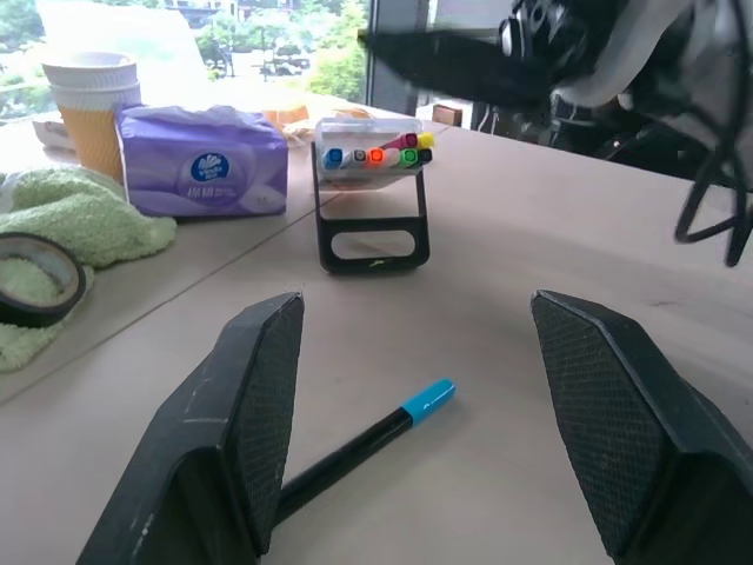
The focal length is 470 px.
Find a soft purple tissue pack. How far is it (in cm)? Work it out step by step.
Position in the image: (213, 161)
Opposite edges: (124, 161), (287, 161)
Size in pixels = 287 - 124 = 163 px
Real size ~ 11.4 cm
Distance from the camera = focal length * real size / size in pixels = 470 * 11.4 / 163 = 32.9 cm
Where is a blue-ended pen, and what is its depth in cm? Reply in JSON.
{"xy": [341, 462], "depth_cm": 19.2}
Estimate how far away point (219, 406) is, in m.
0.063
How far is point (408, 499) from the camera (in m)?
0.187
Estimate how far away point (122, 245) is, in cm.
29.7
